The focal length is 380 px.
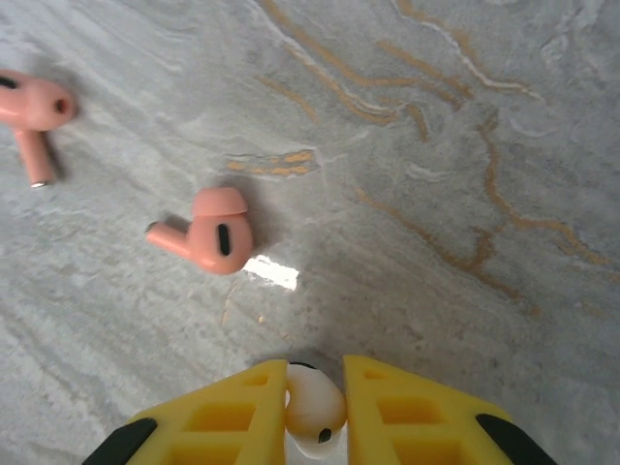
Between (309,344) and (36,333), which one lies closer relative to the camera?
(309,344)

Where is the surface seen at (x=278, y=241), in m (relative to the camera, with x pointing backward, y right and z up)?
(-0.097, -0.009, -0.002)

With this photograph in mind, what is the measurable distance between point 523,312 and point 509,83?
0.048 meters

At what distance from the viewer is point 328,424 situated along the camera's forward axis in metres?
0.083

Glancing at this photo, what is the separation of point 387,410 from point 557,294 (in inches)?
1.72

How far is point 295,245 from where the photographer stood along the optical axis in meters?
0.096

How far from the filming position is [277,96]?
88 mm

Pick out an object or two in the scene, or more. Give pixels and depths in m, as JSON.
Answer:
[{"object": "white earbud", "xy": [315, 407], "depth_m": 0.084}]

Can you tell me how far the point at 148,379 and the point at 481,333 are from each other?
0.102m

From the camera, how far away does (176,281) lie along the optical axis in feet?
0.361

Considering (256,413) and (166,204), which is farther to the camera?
(166,204)

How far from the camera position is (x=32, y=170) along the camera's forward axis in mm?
108

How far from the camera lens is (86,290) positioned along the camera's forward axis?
12.2 centimetres

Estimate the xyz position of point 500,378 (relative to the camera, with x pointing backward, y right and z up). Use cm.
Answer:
(-8.8, 4.4, -3.4)

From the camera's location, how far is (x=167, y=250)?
0.356 ft

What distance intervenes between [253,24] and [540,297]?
0.289ft

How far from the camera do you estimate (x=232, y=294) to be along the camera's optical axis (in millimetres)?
105
